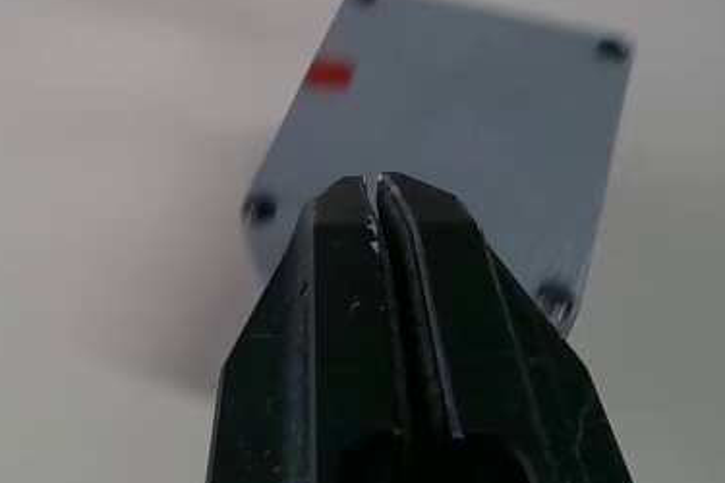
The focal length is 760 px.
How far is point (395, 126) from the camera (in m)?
0.164
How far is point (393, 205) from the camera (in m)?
0.082
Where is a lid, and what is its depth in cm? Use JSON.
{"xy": [484, 132], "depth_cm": 16.1}
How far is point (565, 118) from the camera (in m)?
0.167
